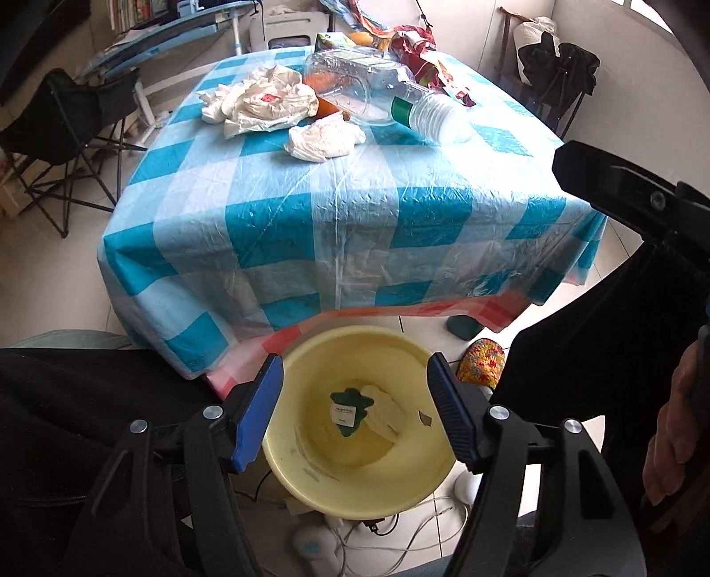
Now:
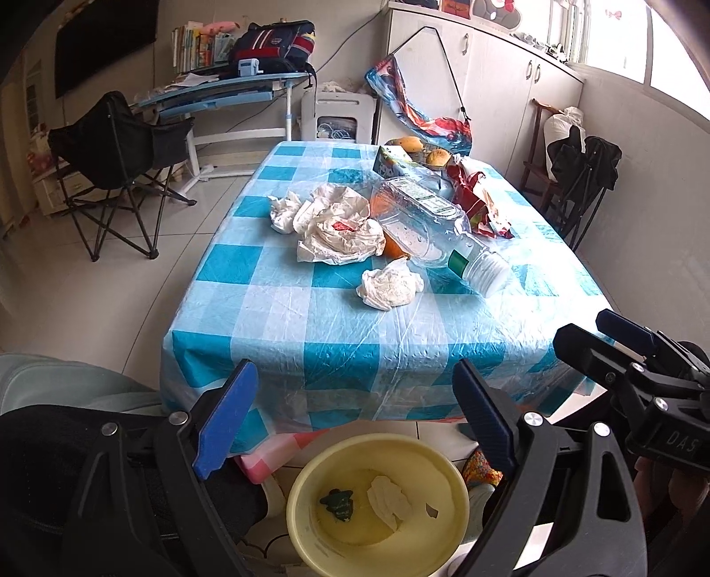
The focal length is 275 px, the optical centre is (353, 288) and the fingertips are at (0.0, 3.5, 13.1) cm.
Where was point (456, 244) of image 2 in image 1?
[397, 91]
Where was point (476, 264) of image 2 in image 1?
[421, 107]
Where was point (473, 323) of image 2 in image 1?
[427, 168]
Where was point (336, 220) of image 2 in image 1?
[265, 93]
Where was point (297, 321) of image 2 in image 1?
[220, 188]
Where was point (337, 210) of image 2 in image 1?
[265, 83]
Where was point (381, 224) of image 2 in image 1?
[316, 92]
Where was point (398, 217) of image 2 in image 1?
[339, 90]
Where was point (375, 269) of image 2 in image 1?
[306, 126]
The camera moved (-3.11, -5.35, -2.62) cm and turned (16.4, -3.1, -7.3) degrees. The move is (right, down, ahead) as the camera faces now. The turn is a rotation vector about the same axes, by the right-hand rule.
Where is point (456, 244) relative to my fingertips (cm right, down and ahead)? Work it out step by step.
Same point in image 1: (397, 91)
Lens distortion: too large to triangulate
Depth by eye ≈ 22.6 cm
Right of the camera ≈ 9.1 cm
Down from the camera ≈ -3.8 cm
Offset = (right, down, depth) − fingertips = (9.1, -3.8, 22.6) − (0.0, 3.5, 13.1) = (9.1, -7.3, 9.5) cm
Between the fingers? no
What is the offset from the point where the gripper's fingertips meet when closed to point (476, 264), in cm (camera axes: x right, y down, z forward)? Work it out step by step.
Same point in image 1: (421, 107)
Lens distortion: too large to triangulate
Depth by eye ≈ 21.4 cm
Right of the camera ≈ 10.4 cm
Down from the camera ≈ -2.0 cm
Offset = (right, down, depth) − fingertips = (10.4, -2.0, 21.4) − (0.0, 3.5, 13.1) = (10.4, -5.5, 8.3) cm
Between the fingers? no
